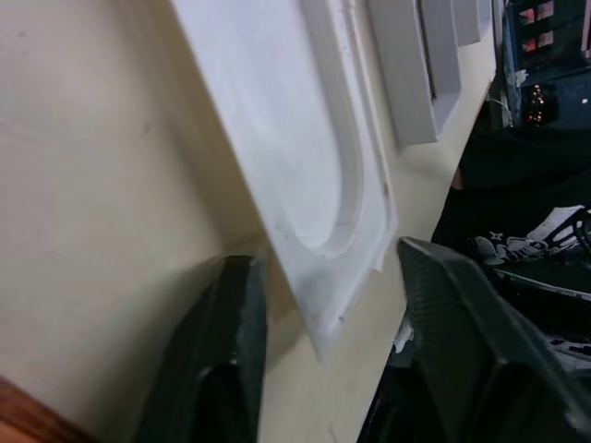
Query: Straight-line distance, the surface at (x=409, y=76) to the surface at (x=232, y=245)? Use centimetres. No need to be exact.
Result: 14 cm
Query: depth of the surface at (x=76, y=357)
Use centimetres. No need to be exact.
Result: 6 cm
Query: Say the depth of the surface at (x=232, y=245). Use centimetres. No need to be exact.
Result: 9 cm
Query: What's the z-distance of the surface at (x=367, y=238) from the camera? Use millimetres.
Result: 141 mm
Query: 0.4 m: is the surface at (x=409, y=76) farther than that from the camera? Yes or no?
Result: no
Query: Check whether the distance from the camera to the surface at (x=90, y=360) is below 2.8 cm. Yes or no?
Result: no
